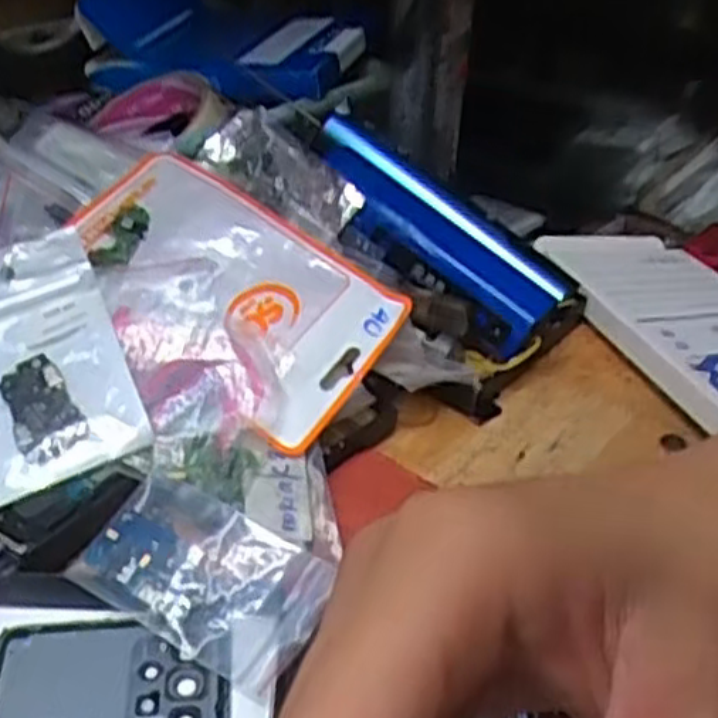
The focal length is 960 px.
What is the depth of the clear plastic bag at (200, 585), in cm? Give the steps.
Edge pixels: (104, 527), (309, 638)
Physical size ~ 7.8 cm
Size in pixels = sqrt((309 - 104)**2 + (638 - 527)**2) = 233 px
Distance = focal length * physical size / size in pixels = 960 * 7.8 / 233 = 32.1 cm
